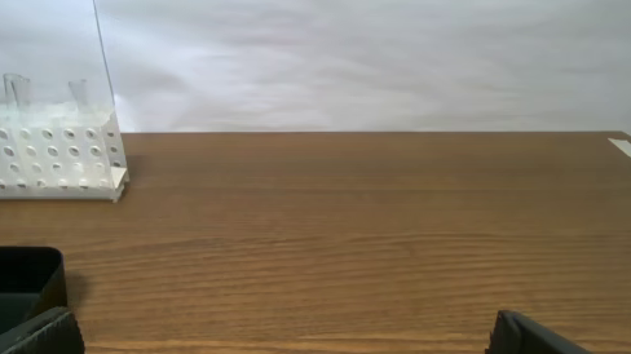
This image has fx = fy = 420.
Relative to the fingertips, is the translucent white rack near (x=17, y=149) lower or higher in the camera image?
The translucent white rack near (x=17, y=149) is higher in the camera image.
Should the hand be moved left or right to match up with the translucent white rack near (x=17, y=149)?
Left!
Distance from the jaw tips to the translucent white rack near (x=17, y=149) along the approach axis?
I'd say 297 millimetres.
